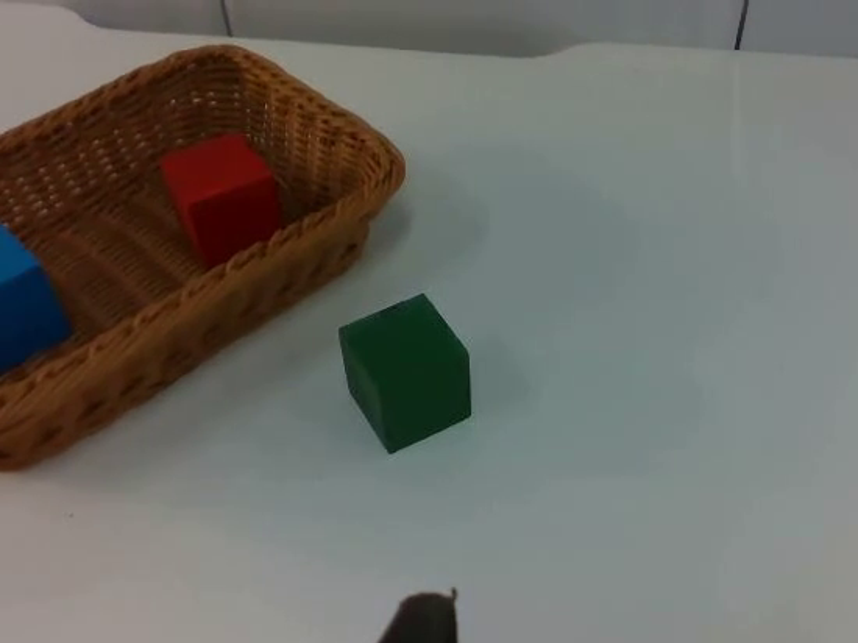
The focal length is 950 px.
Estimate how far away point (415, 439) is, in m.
0.479
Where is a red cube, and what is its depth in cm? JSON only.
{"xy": [223, 197], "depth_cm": 51.3}
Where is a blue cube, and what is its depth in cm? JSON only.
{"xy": [24, 306], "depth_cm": 48.1}
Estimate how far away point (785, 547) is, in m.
0.441
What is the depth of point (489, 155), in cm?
63.3
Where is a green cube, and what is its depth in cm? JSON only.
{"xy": [407, 372], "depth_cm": 44.5}
